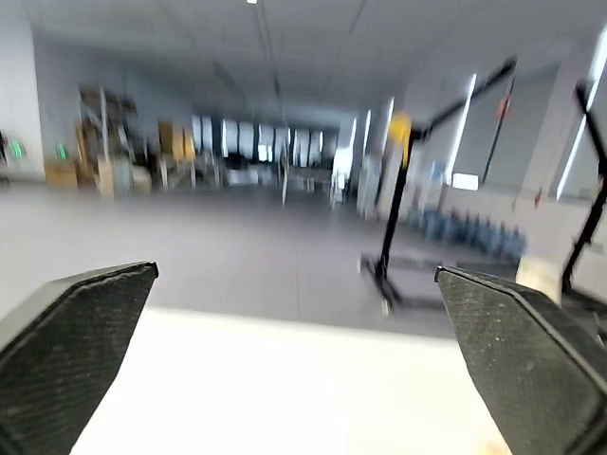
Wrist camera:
The picture puts point (81, 283) at a depth of 64 millimeters.
Point (13, 321) sits 51 millimeters from the camera.
Point (494, 300) lies at roughly 71 millimeters from the camera.
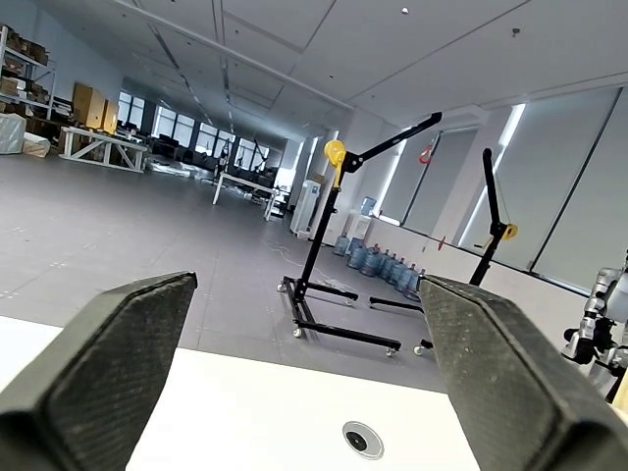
The picture puts point (215, 438) at a depth of 327 millimeters.
Point (380, 454) sits 382 millimeters from the camera.
Point (303, 401) lies at roughly 427 millimeters from the camera.
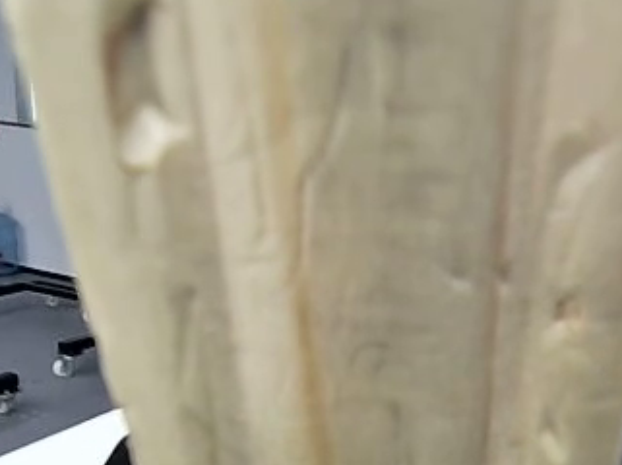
The picture puts point (338, 322) at a depth of 51 millimeters.
Point (462, 33) sits 45 millimeters from the camera.
Point (590, 450) lies at roughly 50 millimeters from the camera.
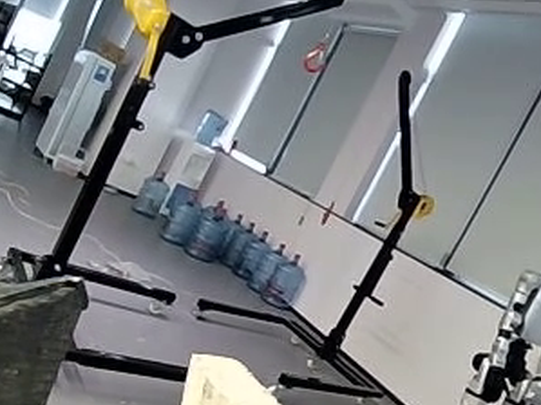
The picture puts point (62, 348) at a depth of 94 millimeters.
Point (11, 317) sits 81 millimeters from the camera.
Point (31, 400) lies at roughly 86 millimeters from the camera.
